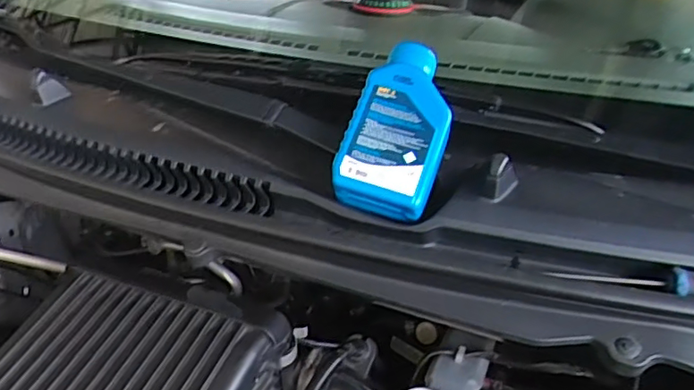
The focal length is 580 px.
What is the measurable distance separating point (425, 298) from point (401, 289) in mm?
20

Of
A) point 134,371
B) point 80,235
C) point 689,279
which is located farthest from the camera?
point 80,235

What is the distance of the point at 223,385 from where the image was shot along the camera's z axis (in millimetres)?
469

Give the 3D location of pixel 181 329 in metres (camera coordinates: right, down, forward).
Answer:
(-0.145, 0.118, 0.509)

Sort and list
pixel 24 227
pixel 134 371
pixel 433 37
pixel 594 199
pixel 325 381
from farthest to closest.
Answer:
1. pixel 24 227
2. pixel 433 37
3. pixel 325 381
4. pixel 134 371
5. pixel 594 199

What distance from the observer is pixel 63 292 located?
1.818 feet

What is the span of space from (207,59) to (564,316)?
0.424 metres

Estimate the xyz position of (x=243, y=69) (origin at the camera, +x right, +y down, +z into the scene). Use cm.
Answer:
(-10.6, -13.0, 59.8)

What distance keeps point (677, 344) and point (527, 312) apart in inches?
3.97

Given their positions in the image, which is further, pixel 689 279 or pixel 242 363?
pixel 242 363

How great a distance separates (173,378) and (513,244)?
0.292 m

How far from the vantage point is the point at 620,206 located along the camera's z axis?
0.436m

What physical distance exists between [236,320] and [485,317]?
21.5cm

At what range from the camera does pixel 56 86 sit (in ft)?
1.976

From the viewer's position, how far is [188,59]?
61.4 centimetres

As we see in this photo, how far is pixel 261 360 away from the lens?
497 mm

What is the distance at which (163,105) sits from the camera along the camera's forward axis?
2.015 ft

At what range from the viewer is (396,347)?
76.8 centimetres

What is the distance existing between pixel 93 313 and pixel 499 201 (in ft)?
1.229

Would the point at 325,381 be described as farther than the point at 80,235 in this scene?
No

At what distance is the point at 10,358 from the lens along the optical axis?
0.508 m

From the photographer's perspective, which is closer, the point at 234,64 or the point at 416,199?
the point at 416,199

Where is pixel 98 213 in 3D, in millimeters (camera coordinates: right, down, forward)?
(-232, 17, 543)
